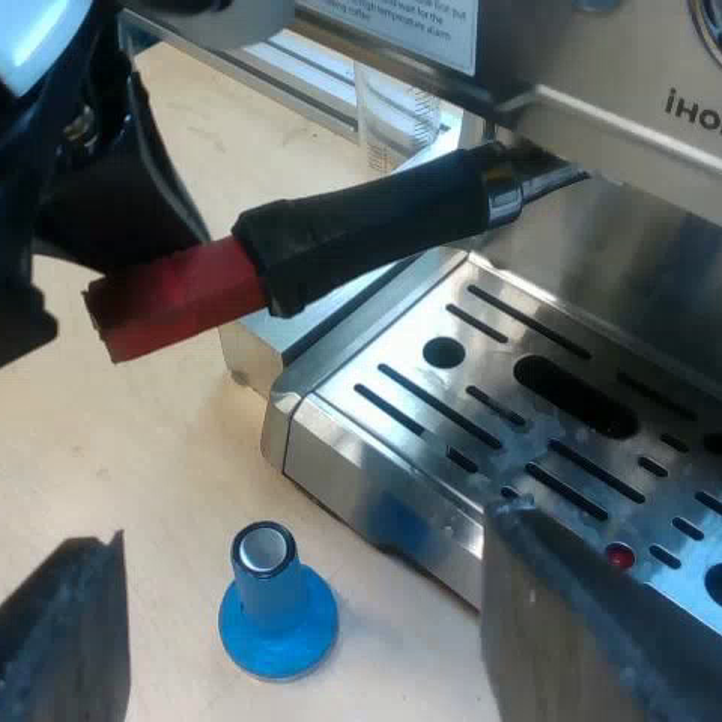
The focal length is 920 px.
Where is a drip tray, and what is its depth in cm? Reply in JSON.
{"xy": [486, 397], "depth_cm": 39.3}
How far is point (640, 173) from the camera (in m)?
0.214
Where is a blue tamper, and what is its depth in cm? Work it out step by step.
Position in the image: (279, 609)
Opposite edges: (226, 592), (335, 613)
Span in pixels = sqrt((335 - 226)^2 + (613 - 592)^2) = 111 px
True span ≈ 4.7 cm
Depth = focal length * true span / span in pixels = 920 * 4.7 / 111 = 39.0 cm
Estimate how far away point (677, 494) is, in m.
0.357
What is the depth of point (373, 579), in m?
0.406
